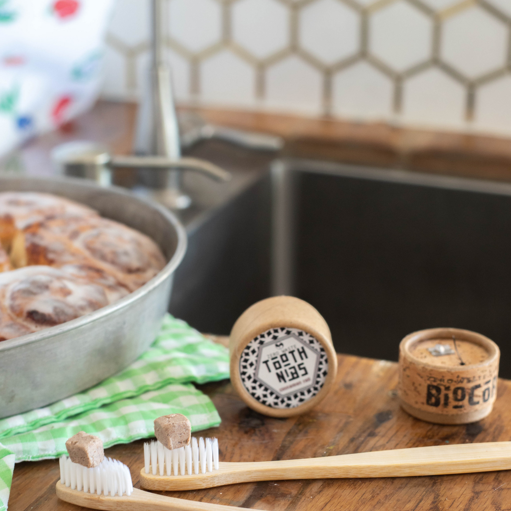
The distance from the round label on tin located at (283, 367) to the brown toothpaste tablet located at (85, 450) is 10 centimetres.
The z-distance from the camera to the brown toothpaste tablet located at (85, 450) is 43 centimetres.
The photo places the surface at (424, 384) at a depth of 47 centimetres.
